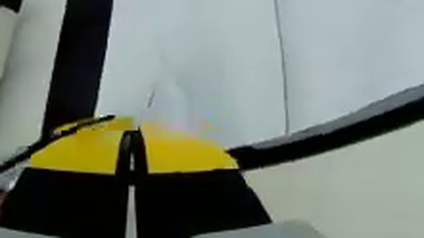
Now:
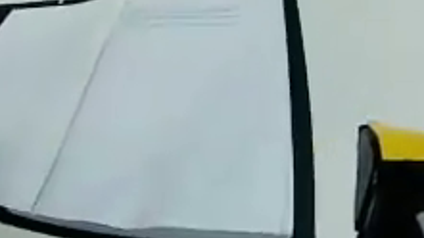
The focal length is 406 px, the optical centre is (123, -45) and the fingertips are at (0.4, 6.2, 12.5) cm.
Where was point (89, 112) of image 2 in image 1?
out of view
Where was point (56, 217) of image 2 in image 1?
[337, 118]
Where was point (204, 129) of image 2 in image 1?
out of view
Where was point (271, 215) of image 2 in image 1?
out of view
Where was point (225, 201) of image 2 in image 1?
out of view
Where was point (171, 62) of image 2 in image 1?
out of view
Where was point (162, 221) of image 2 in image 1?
out of view
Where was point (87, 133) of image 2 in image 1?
out of view
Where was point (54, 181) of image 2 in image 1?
[296, 71]
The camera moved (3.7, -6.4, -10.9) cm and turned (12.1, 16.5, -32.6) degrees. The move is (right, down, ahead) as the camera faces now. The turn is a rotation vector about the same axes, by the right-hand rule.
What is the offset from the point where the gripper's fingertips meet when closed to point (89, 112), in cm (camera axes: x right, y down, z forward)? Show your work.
Match in image 1: out of view, so can't triangulate
Depth ≈ 34.3 cm
Right of the camera ≈ -3.1 cm
Down from the camera ≈ 14.0 cm
From the fingertips = (right, down, depth) - fingertips = (-3.1, 14.0, 34.3) - (0.4, 6.2, 12.5) = (-3.5, 7.8, 21.8) cm
Between the fingers? no
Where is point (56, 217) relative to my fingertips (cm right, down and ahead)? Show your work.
Match in image 1: (337, 118)
Lens distortion: too large to triangulate
Depth ≈ 24.8 cm
Right of the camera ≈ -4.9 cm
Down from the camera ≈ 19.1 cm
From the fingertips = (right, down, depth) - fingertips = (-4.9, 19.1, 24.8) - (0.4, 6.2, 12.5) = (-5.3, 12.9, 12.3) cm
Between the fingers? no
